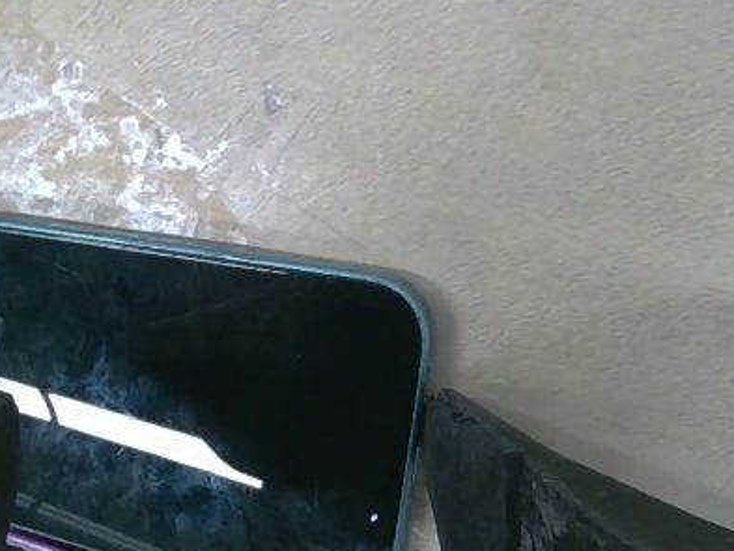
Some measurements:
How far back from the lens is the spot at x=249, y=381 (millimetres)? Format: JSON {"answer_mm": 155}
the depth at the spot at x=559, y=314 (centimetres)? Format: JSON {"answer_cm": 14.8}
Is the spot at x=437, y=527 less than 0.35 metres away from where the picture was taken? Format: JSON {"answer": true}
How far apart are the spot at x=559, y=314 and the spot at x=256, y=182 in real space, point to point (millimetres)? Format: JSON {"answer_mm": 61}
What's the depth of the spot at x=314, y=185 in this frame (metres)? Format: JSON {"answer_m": 0.156}
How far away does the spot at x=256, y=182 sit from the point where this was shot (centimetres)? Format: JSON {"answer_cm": 15.9}
